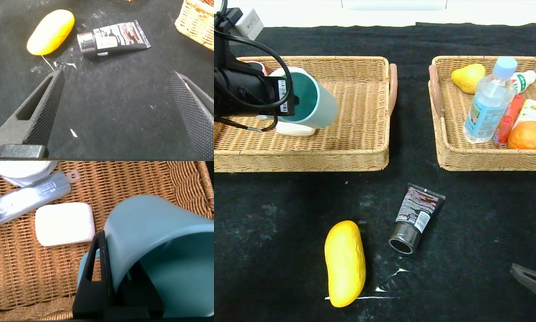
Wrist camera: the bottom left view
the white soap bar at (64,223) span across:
2.3 inches
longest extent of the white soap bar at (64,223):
3.3 inches
